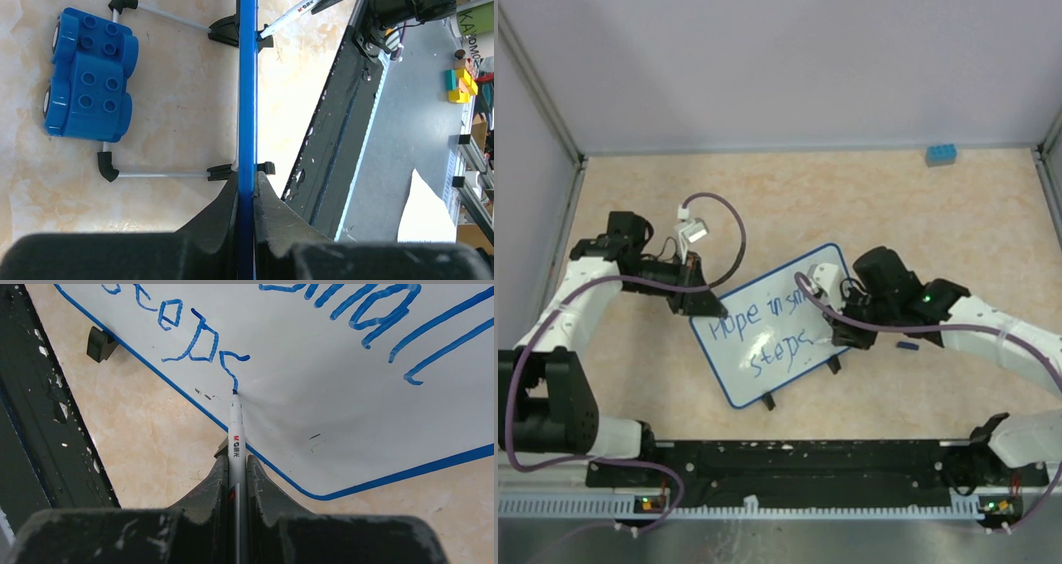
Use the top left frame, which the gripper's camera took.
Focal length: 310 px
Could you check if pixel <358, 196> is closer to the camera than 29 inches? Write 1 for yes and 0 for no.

1

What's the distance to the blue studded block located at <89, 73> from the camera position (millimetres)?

around 216 millimetres

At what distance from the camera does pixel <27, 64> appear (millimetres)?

around 225 millimetres

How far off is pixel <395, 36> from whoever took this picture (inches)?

around 23 inches

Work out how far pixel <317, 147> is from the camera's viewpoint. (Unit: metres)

around 0.44 metres

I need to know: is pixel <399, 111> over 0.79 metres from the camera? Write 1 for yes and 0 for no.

0

